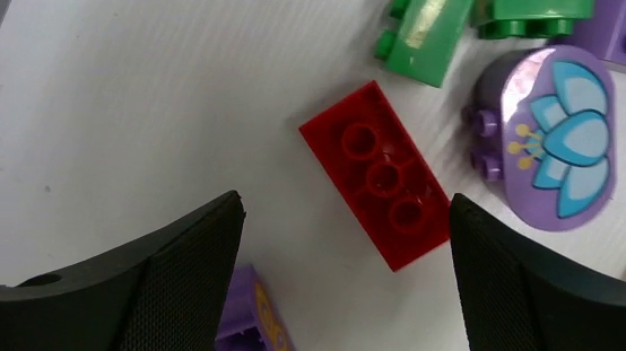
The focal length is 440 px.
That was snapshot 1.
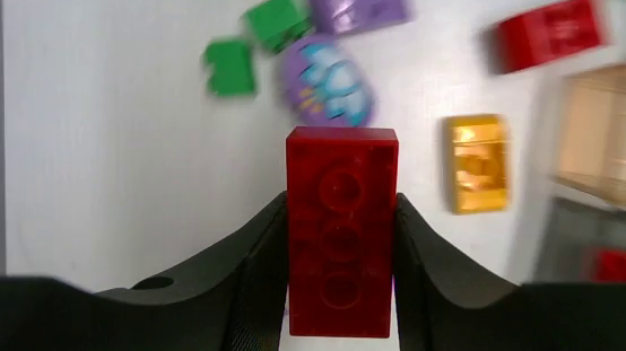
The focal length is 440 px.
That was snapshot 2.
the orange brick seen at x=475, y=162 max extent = 0.060 metres
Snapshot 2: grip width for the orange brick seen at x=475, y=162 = 0.039 metres
